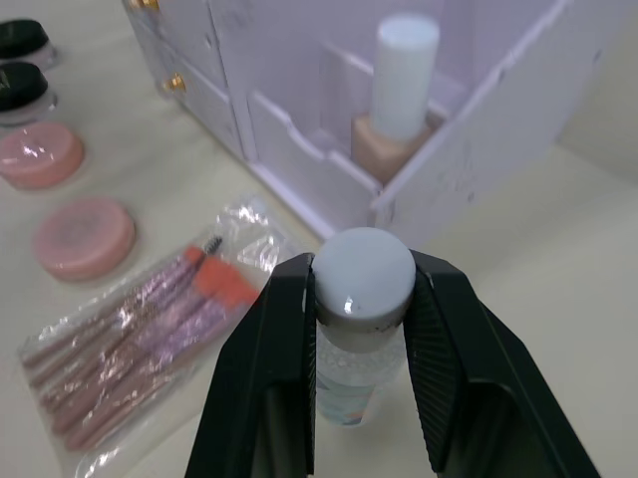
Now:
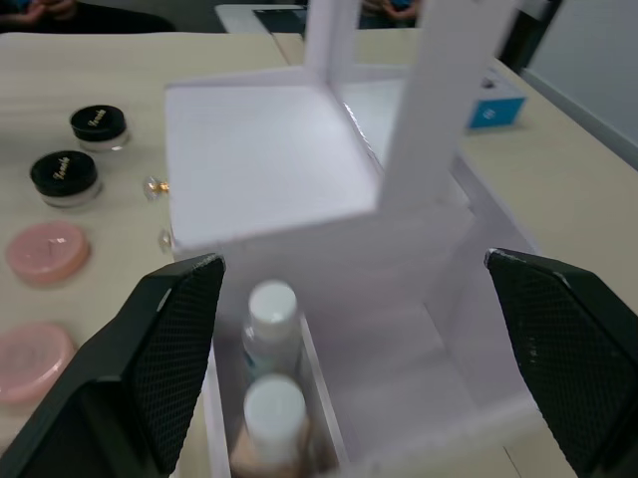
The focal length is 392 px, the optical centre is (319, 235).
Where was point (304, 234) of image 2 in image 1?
out of view
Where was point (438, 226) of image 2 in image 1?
out of view
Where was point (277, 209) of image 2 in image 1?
out of view
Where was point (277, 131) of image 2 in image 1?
out of view
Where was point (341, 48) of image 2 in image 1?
out of view
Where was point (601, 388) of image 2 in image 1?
on the gripper
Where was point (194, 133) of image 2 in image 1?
out of view
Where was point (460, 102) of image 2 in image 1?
out of view
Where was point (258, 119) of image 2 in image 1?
out of view
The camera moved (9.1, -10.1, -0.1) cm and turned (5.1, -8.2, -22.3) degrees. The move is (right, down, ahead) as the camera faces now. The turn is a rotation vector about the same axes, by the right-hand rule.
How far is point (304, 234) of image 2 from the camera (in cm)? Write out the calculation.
Match in image 1: out of view, so can't triangulate
Estimated depth ~ 21.3 cm
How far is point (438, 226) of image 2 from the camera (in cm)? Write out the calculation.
Match in image 1: out of view, so can't triangulate
Estimated depth ~ 24.0 cm
